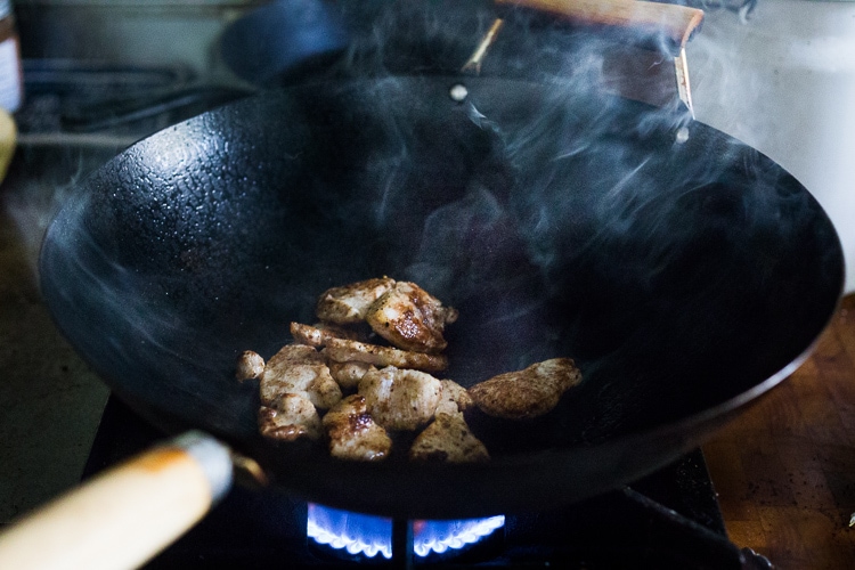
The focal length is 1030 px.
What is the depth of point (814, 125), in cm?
52.3
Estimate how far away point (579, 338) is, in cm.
48.3
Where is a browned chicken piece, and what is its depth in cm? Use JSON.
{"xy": [383, 356], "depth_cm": 45.8}
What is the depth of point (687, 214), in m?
0.464
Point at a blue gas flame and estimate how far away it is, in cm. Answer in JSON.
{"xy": [380, 532], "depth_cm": 41.8}
